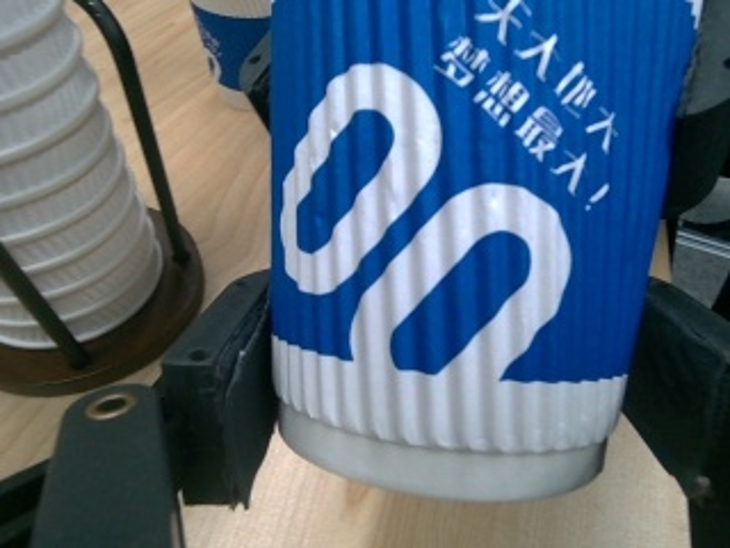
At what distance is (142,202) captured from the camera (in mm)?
218

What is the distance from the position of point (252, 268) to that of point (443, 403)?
0.21 meters

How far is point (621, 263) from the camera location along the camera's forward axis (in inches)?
2.37

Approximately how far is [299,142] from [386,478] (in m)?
0.04

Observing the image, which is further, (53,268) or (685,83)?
(53,268)

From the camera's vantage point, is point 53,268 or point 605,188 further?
point 53,268

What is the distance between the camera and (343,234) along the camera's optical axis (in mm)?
61

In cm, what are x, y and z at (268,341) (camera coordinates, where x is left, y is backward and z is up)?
(1.6, -8.2, -1.1)

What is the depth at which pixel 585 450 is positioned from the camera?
0.214 ft

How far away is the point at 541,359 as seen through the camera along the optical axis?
0.195 ft

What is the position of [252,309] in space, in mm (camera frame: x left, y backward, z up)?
(18, -82, -6)

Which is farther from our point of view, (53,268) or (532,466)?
(53,268)

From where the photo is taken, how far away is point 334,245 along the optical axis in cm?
6.2

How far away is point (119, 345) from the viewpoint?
0.706 feet

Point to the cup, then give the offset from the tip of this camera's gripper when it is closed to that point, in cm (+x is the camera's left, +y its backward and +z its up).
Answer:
(457, 229), offset (0.5, 5.6, 1.3)

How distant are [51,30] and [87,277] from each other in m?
0.09

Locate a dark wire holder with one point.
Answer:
(67,366)

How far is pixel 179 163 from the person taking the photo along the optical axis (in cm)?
31.4

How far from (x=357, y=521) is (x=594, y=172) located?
167 millimetres
